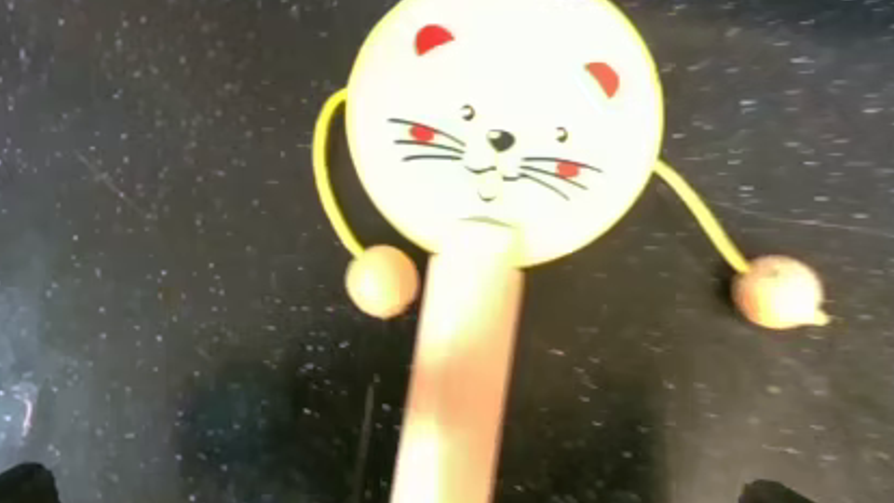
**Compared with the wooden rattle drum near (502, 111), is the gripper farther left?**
yes

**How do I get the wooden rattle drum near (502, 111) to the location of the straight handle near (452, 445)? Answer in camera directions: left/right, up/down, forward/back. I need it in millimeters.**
left: 7 millimetres / down: 49 millimetres / back: 2 millimetres

